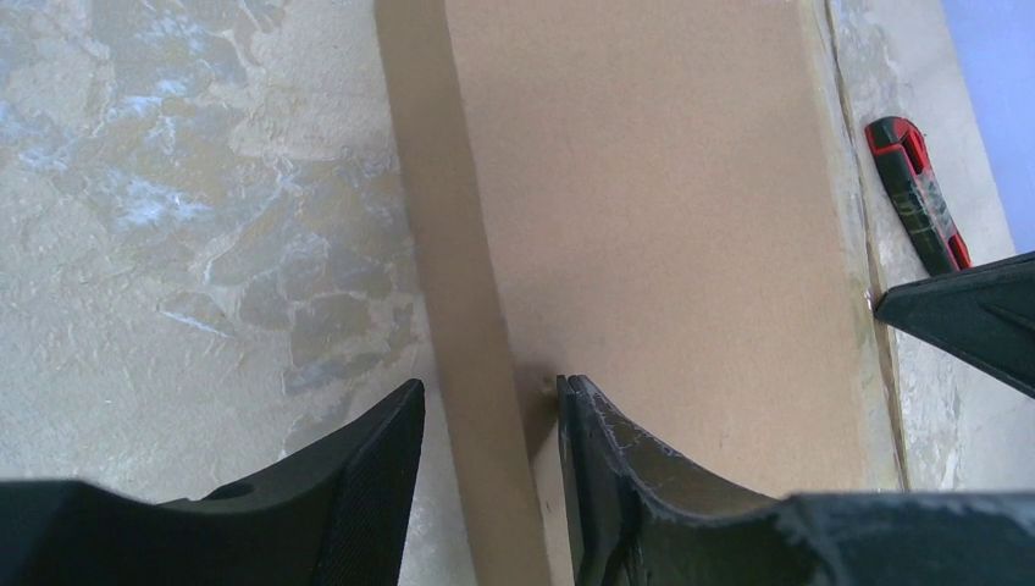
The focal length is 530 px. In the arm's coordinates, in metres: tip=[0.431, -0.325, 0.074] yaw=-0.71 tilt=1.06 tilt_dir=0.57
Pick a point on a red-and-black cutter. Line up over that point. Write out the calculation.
Red-and-black cutter: pixel (896, 145)
Where the gripper would land: (495, 383)
Offset right in the image ≈ 0.305 m
Offset up in the image ≈ 0.151 m
Image right, in the arm's axes = (cos(yaw), sin(yaw)) = (cos(-0.71), sin(-0.71)) = (0.758, -0.652)
Image up, in the arm's axes = (-sin(yaw), cos(yaw)) = (0.652, 0.758)
Move = offset right * image right + offset up * image up = 0.305 * (0.758, -0.652) + 0.151 * (0.652, 0.758) = (0.330, -0.084) m
Goal = tip + move = (0.431, -0.325) + (0.330, -0.084) = (0.761, -0.409) m
Length of the move = sqrt(0.330^2 + (-0.084)^2) = 0.341 m
Lined up before moving (within 0.02 m)? 0.341 >= 0.02, so no
